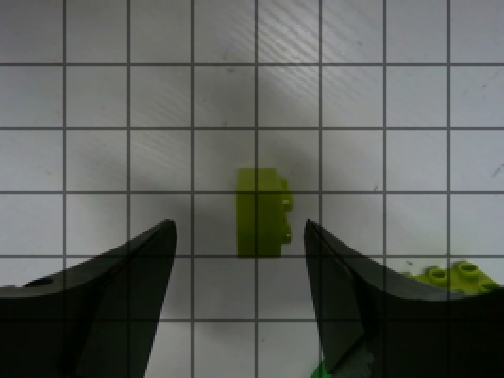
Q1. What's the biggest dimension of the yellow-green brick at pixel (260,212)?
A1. 4.2cm

